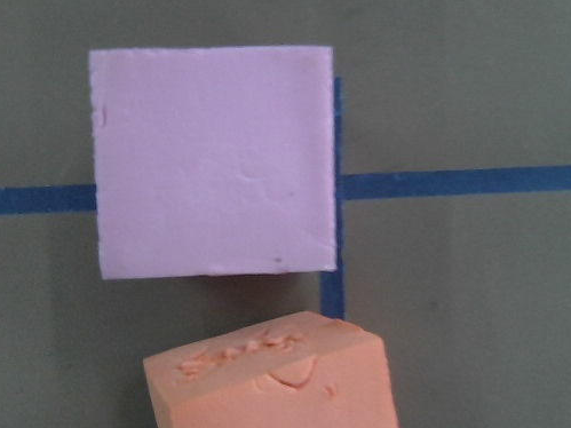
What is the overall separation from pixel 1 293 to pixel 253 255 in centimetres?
11.0

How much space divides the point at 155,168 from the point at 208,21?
8.1cm

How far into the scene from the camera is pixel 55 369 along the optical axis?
0.198 m

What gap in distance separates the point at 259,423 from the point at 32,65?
0.147 meters

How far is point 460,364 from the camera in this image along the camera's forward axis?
204 mm

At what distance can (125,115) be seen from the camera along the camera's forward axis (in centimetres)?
13.9

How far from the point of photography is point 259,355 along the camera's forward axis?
0.148m

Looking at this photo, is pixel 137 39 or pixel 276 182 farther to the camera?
pixel 137 39

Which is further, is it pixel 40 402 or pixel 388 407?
pixel 40 402

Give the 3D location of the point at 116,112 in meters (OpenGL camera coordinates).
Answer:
(-0.043, 0.026, -0.139)

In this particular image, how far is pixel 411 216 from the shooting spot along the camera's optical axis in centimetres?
20.1

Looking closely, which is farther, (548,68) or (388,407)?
(548,68)

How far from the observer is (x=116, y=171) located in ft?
0.458

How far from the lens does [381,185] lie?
20.1cm

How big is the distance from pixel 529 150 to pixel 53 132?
0.177m

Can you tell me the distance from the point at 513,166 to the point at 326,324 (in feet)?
0.327

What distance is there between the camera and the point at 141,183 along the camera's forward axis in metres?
0.140

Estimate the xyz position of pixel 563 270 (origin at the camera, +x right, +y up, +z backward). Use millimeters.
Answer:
(110, -22, -204)

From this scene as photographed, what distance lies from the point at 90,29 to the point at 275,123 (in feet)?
0.312

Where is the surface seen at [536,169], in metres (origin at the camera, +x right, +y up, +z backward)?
(0.098, 0.017, -0.202)

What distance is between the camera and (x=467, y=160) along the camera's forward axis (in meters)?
0.201
